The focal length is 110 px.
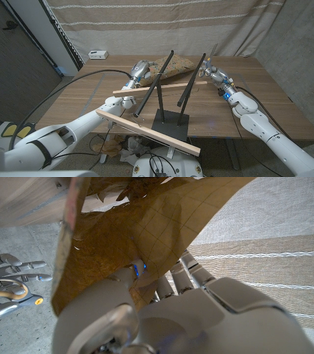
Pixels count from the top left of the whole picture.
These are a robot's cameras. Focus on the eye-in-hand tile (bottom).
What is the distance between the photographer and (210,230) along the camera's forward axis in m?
0.42

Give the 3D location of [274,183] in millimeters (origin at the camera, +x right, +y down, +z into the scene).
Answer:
(342, -221, 311)

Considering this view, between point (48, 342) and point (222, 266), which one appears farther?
point (48, 342)

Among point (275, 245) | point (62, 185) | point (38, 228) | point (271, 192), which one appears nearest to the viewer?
point (62, 185)

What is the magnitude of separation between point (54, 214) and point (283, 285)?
0.97 metres

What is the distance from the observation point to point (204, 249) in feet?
1.48

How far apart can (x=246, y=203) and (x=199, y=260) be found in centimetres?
22.7

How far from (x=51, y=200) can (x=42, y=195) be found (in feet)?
0.15

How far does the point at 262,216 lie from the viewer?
34.5cm

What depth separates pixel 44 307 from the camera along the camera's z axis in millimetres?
707

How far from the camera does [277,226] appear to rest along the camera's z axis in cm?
33.9

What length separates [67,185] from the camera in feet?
0.84

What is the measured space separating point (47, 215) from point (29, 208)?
0.18m

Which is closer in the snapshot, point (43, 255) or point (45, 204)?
point (45, 204)

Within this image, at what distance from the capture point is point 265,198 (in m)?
0.33

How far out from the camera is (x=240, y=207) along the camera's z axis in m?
0.36

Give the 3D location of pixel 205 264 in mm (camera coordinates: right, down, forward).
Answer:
(220, -14, 471)
